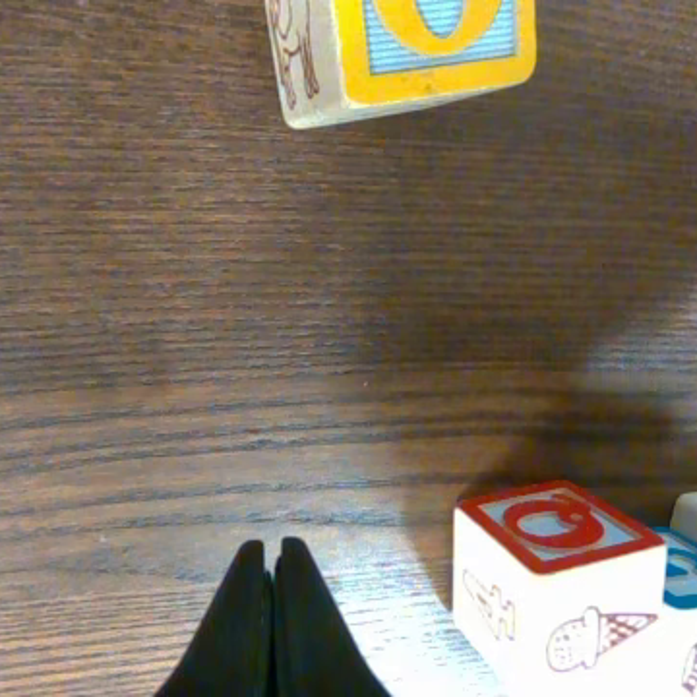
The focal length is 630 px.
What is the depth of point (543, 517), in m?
0.13
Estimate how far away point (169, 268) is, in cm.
11.3
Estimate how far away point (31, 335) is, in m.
0.11
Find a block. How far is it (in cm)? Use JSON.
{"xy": [374, 57], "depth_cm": 8.4}
